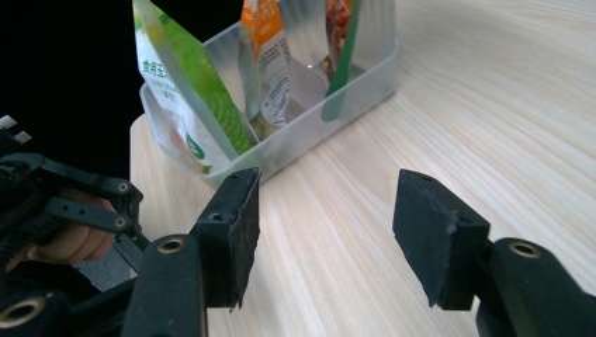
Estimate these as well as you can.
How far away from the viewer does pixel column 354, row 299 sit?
I'd say 20.8 cm.
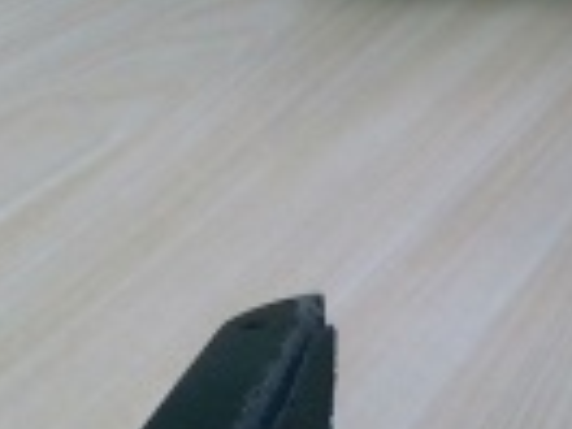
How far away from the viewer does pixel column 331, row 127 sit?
I'd say 27.7 cm.
